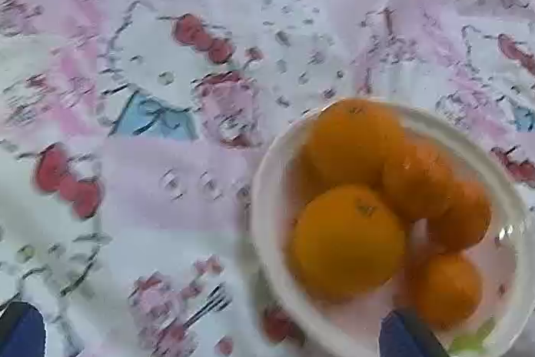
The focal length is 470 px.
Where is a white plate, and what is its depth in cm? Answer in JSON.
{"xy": [508, 257], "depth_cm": 27.1}
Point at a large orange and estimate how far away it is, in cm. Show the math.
Pixel: (346, 249)
Edge pixels: (298, 278), (390, 211)
Size in the image = sqrt((390 - 298)**2 + (278 - 211)**2) = 114 px
True size ~ 6.1 cm
Distance from the camera = focal length * true size / size in the image = 470 * 6.1 / 114 = 25.1 cm
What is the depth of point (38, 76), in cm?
28.9
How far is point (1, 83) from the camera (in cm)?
28.3
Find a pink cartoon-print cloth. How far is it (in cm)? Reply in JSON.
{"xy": [98, 24], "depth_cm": 33.3}
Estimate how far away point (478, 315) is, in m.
0.251
